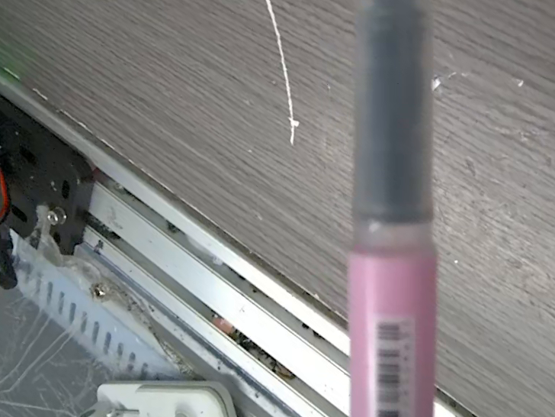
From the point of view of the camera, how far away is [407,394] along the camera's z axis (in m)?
0.06

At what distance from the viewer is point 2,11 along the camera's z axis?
35.4cm

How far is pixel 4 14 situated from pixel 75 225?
12.9cm

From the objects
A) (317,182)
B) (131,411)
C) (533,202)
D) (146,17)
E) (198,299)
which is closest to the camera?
(533,202)

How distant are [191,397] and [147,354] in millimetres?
53

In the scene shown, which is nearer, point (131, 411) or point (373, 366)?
point (373, 366)

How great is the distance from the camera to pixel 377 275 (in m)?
0.06

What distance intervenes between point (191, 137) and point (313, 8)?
0.10m

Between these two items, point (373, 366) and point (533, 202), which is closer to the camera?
point (373, 366)

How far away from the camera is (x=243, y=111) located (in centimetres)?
26.5

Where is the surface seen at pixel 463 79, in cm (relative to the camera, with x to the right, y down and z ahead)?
(7.5, -4.9, 19.5)

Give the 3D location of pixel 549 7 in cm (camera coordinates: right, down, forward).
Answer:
(10.0, -7.0, 16.9)

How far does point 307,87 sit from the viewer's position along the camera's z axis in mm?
239

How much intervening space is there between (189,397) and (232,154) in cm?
12.9

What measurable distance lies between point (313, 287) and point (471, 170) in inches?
4.02

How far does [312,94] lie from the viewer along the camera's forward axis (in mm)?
238

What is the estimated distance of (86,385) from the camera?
15.35 inches

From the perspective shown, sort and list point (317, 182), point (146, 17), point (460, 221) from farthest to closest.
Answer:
point (146, 17), point (317, 182), point (460, 221)

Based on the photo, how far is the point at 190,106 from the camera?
28.4 cm

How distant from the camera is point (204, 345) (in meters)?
0.32

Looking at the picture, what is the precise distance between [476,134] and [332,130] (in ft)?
0.23

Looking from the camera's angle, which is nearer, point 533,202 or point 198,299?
point 533,202

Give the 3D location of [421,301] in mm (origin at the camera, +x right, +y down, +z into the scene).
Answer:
(18, 11, 62)
